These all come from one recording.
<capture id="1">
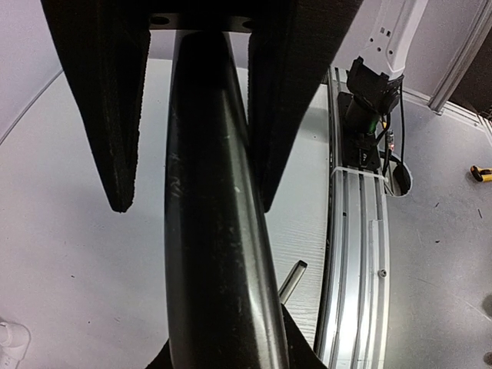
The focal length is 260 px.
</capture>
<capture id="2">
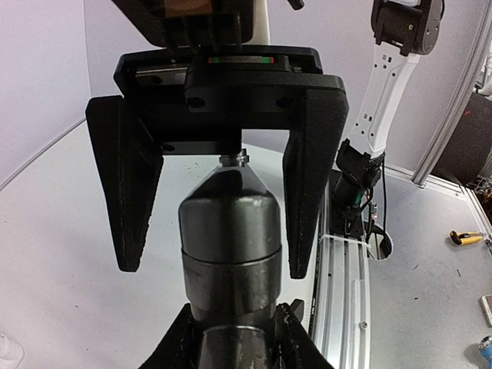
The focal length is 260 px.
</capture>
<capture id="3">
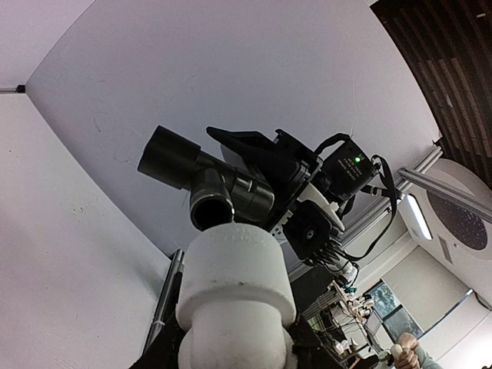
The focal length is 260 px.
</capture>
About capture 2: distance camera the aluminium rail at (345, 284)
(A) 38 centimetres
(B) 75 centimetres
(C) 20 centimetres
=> (A) 38 centimetres
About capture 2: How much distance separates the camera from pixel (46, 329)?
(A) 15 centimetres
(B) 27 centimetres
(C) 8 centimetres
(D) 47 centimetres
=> (B) 27 centimetres
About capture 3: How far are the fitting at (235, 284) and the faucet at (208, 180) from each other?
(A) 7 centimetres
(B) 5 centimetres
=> (A) 7 centimetres
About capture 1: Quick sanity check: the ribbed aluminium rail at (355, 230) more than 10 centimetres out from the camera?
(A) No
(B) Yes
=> (B) Yes
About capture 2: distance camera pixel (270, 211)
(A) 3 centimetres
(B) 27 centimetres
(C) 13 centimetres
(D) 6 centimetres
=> (D) 6 centimetres
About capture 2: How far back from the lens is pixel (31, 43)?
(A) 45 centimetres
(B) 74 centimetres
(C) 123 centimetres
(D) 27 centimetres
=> (A) 45 centimetres
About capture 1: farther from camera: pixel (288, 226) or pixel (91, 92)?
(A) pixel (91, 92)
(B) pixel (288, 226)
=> (B) pixel (288, 226)
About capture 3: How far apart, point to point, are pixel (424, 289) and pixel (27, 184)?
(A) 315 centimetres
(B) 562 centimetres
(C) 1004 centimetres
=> (B) 562 centimetres
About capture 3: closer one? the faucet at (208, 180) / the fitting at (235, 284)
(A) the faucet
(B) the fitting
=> (B) the fitting
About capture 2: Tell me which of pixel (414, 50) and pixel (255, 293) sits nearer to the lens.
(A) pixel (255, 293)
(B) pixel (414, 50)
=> (A) pixel (255, 293)
